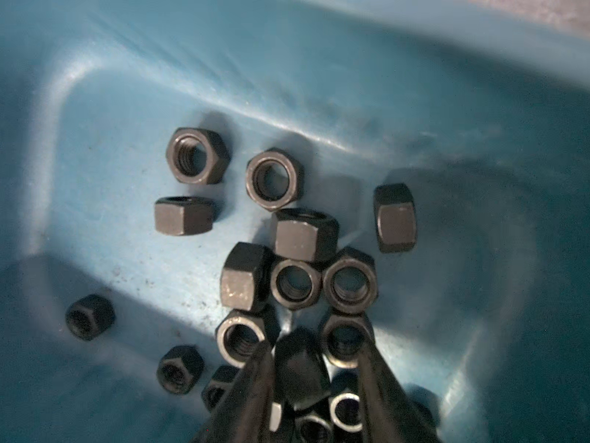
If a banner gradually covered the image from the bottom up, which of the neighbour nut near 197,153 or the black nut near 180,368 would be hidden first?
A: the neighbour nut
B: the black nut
B
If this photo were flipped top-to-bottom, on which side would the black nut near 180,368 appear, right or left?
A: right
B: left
B
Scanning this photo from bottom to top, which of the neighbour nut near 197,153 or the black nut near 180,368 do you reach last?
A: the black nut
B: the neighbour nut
B
